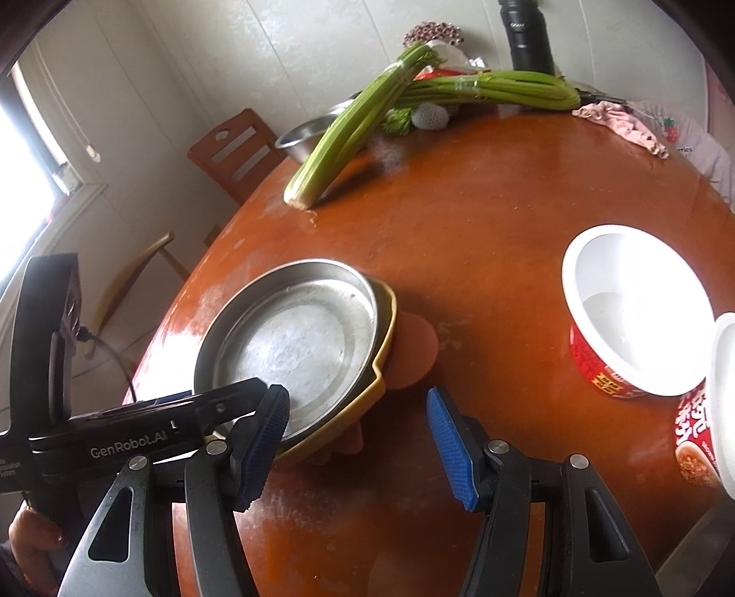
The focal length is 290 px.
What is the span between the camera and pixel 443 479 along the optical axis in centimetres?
12.6

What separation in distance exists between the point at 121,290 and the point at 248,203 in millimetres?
632

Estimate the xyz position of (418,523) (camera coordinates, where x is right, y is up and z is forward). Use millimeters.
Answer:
(27, -116, 114)

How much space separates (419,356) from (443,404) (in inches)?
1.92

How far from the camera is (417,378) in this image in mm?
141

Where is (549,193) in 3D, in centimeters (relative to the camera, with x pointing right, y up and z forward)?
(18.6, 11.0, 23.8)

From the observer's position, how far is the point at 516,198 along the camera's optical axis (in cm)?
24.7

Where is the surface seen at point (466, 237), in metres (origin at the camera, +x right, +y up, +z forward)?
(0.084, 0.053, 0.234)

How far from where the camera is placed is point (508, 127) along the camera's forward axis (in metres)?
0.358

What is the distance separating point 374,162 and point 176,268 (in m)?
0.786

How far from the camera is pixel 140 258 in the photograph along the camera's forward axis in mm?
720

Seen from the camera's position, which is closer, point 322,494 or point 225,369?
point 322,494

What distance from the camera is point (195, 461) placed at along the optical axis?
0.060m

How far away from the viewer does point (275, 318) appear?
20.0 centimetres

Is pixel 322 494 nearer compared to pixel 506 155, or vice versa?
pixel 322 494

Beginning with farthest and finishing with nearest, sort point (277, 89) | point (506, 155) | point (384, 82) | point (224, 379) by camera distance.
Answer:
point (277, 89) > point (384, 82) > point (506, 155) > point (224, 379)

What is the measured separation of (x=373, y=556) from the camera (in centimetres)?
10.7

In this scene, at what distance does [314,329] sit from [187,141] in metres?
1.291

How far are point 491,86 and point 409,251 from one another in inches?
15.05

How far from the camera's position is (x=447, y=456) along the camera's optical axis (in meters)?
0.086

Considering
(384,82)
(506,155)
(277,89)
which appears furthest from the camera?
(277,89)

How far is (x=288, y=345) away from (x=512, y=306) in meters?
0.153

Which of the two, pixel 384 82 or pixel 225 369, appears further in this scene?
pixel 384 82
